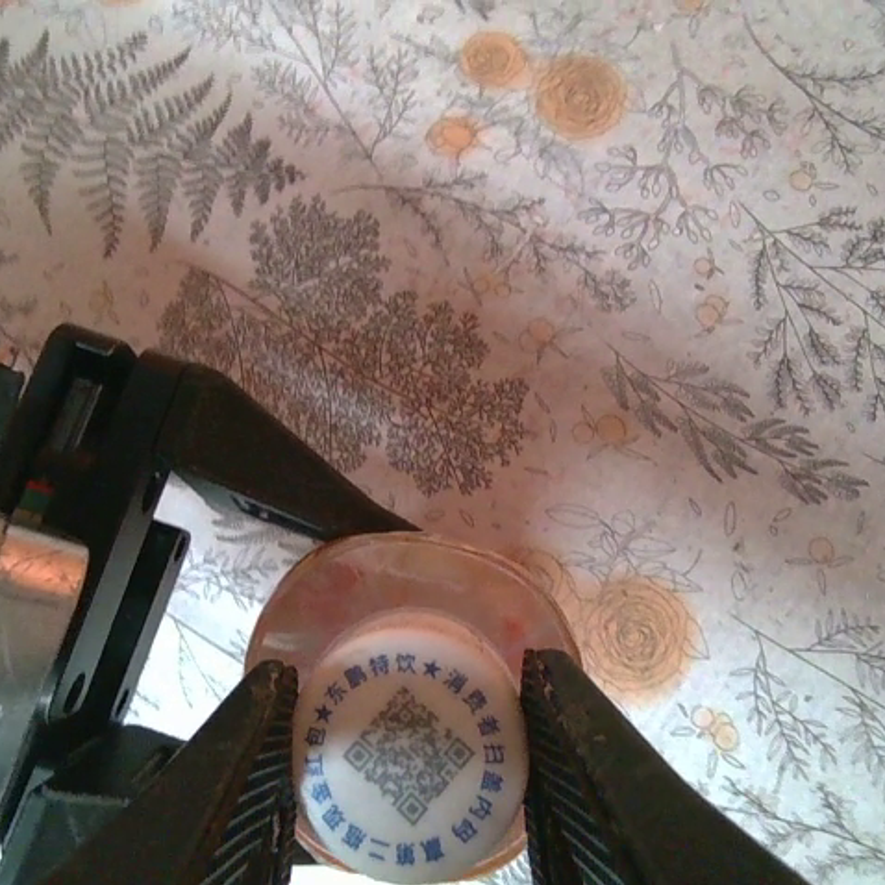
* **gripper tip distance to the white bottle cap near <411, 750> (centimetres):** 0.8
